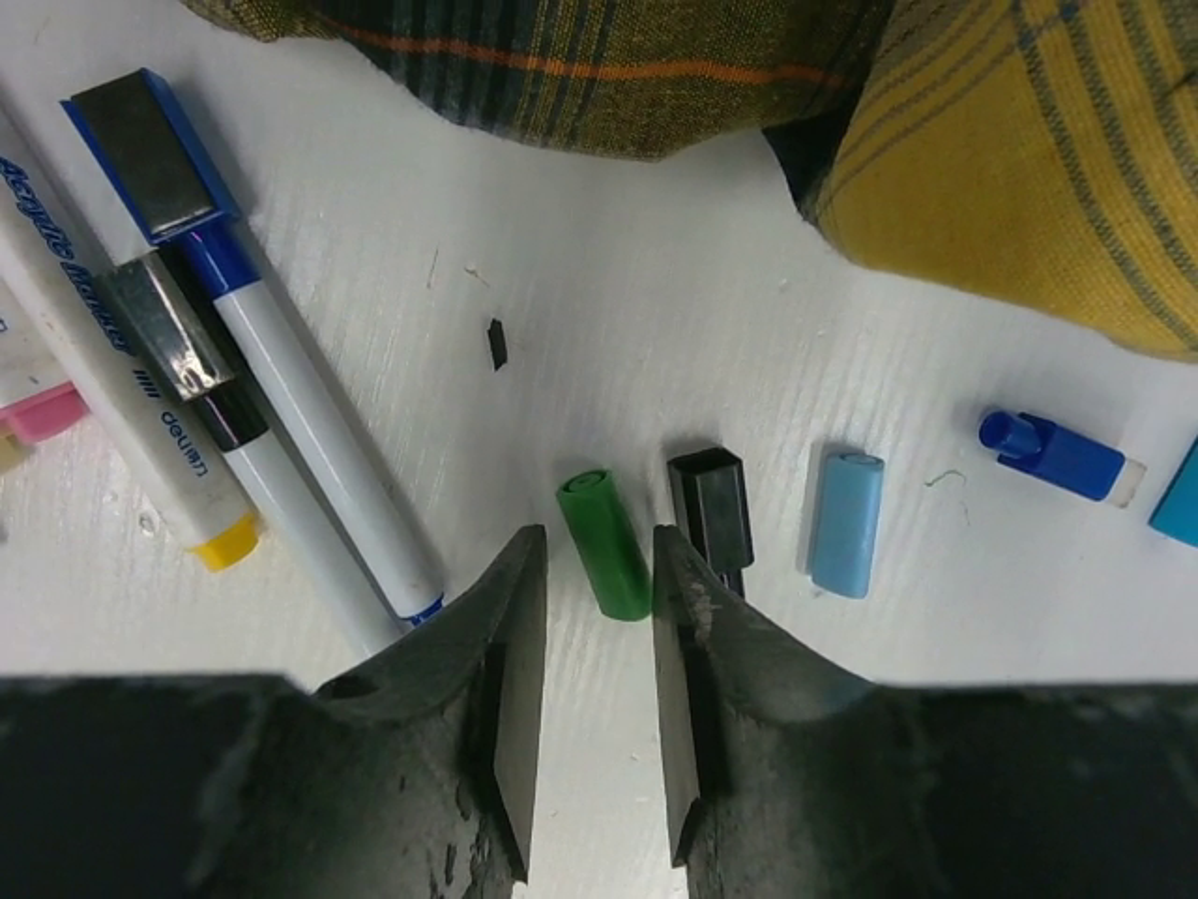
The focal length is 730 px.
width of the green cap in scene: 0.01 m
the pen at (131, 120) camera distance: 0.11 m
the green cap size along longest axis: 0.03 m
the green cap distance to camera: 0.14 m
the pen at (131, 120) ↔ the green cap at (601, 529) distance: 0.10 m
